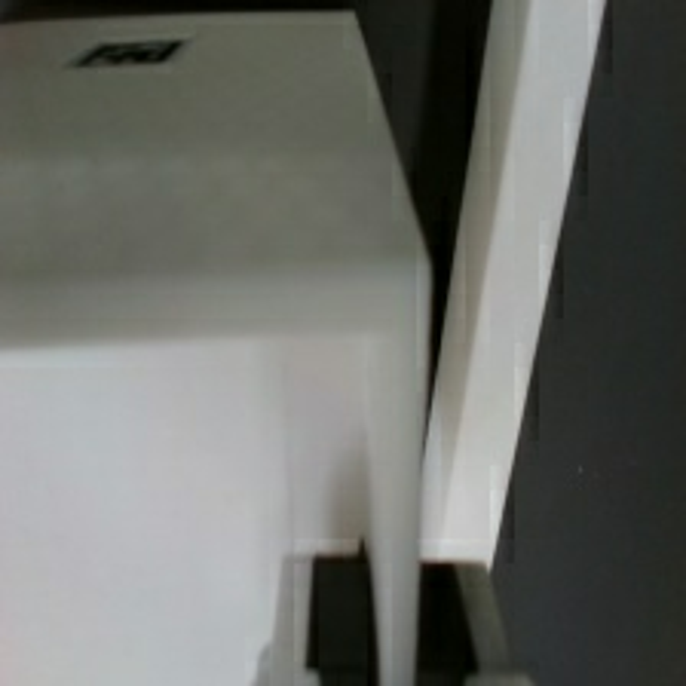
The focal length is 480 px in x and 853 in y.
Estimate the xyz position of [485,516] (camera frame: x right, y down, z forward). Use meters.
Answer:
(0.048, 0.035, 0.171)

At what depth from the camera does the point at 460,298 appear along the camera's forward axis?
0.17 m

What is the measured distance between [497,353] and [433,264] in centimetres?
3.5

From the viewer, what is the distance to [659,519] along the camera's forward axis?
0.708ft

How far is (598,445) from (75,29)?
211mm

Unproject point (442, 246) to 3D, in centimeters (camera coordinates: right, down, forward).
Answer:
(3.5, -1.9, 17.8)

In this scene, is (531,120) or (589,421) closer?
(531,120)

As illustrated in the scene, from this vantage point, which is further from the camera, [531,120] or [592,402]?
[592,402]

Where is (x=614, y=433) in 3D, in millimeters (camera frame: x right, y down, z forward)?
(111, 23, 203)

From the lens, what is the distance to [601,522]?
0.703ft

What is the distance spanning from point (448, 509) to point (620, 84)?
10.2 centimetres

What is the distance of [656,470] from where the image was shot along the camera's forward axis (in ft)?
0.69

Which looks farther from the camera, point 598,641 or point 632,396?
point 598,641

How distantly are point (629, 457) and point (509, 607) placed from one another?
0.06 meters

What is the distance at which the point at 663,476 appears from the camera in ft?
0.69

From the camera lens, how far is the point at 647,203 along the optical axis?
0.587 ft

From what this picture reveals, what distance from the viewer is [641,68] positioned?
0.545ft

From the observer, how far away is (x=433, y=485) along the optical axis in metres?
0.18

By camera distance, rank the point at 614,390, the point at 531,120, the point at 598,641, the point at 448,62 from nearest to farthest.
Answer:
the point at 531,120 → the point at 448,62 → the point at 614,390 → the point at 598,641

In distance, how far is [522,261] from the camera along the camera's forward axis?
5.78 inches

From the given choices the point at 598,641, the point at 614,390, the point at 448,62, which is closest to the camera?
the point at 448,62

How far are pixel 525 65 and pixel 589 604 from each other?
0.16m

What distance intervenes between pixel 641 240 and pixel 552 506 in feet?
0.23
